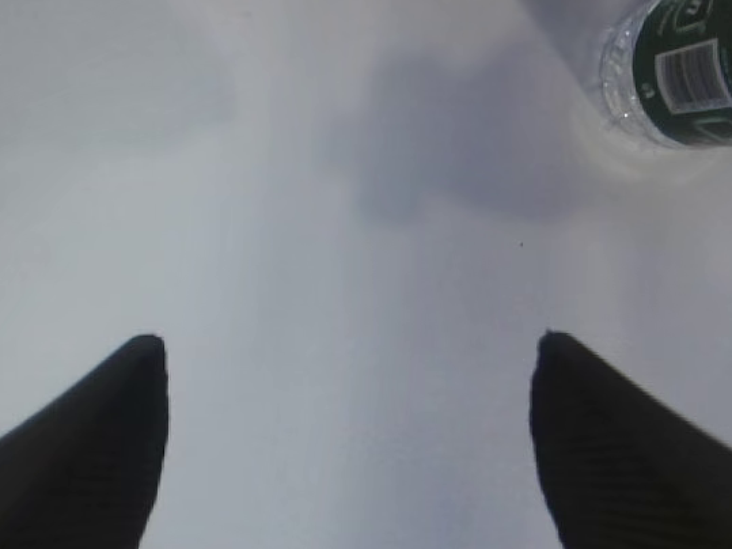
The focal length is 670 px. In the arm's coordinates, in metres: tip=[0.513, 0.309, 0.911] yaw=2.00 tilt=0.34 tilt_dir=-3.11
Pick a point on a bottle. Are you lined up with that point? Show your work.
Bottle: pixel (686, 65)
Going straight down, the gripper lands at: (297, 270)
Gap right in the picture ≈ 0.116 m
Gap up in the picture ≈ 0.071 m
Picture right, in the arm's axes = (cos(yaw), sin(yaw)) = (cos(2.00), sin(2.00)) = (-0.416, 0.909)
Picture up, in the arm's axes = (-sin(yaw), cos(yaw)) = (-0.909, -0.416)
Move = gap right · picture right + gap up · picture up = 0.116 · (-0.416, 0.909) + 0.071 · (-0.909, -0.416) = (-0.113, 0.076) m
New position = tip + move = (0.513, 0.309) + (-0.113, 0.076) = (0.400, 0.385) m
Distance to move = √((-0.113)² + 0.076²) = 0.136 m
Lined up (within 0.02 m)? 0.136 ≥ 0.02, so no
